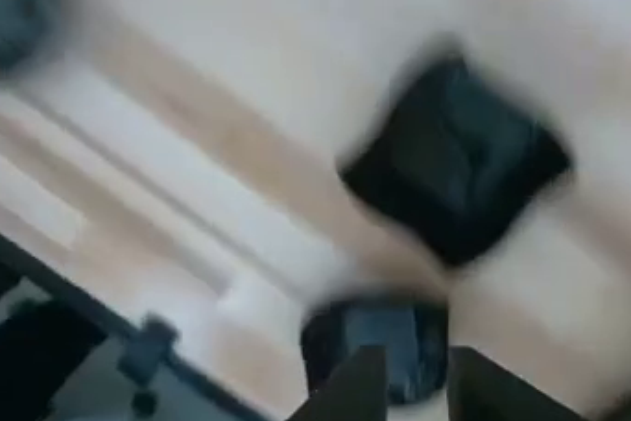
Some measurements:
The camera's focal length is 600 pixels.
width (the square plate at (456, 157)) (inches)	3
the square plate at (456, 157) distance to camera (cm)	29
